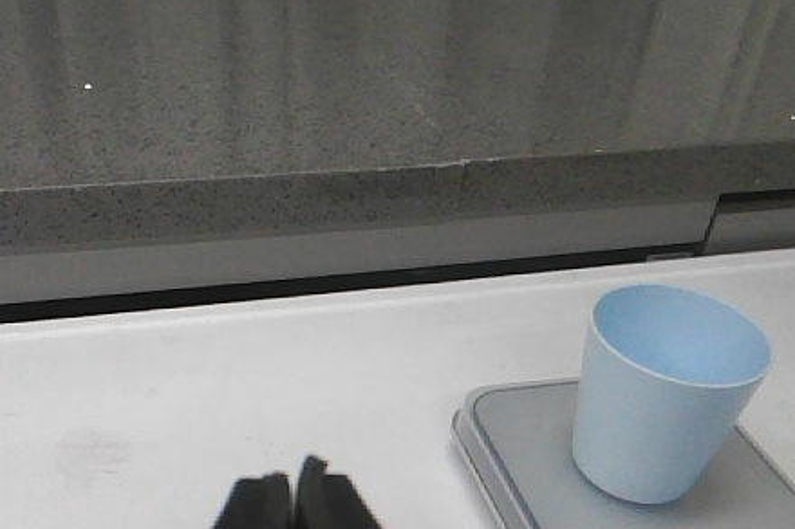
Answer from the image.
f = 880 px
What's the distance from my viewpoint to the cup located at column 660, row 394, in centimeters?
Looks like 37.0 centimeters.
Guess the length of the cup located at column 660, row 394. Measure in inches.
Looks like 4.0 inches.
